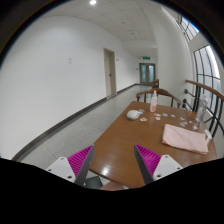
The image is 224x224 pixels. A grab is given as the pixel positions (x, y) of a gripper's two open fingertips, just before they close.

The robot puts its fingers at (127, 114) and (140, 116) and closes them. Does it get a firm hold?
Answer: Yes

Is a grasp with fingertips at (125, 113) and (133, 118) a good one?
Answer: No

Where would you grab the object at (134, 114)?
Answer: [[125, 116], [138, 119]]

